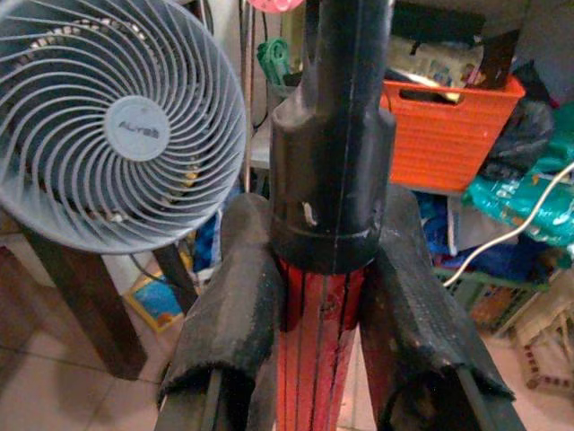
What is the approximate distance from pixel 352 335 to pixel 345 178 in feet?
0.15

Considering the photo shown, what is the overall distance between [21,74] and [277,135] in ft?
1.15

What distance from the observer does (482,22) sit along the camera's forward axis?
801mm

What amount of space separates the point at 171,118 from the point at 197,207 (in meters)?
0.10

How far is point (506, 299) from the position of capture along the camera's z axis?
2.997 feet

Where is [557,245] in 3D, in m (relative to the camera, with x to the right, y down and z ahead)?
(0.486, 0.055, 0.662)

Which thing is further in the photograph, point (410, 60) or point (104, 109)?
point (410, 60)

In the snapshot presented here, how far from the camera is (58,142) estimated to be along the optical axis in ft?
1.12

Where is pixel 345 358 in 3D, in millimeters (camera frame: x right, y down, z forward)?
(15, 39, 98)

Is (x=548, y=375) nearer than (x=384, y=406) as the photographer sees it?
No

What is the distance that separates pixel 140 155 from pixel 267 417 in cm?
36.8

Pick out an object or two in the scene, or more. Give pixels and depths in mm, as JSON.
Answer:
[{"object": "black grip", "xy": [332, 136], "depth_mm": 60}]

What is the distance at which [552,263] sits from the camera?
32.53 inches

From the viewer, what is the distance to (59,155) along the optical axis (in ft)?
1.13

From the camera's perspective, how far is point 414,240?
8.0 cm

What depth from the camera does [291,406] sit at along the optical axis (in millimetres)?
113

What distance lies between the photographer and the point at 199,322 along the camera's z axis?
0.06m

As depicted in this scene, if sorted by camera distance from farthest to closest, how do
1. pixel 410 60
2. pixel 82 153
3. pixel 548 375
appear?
pixel 548 375, pixel 410 60, pixel 82 153
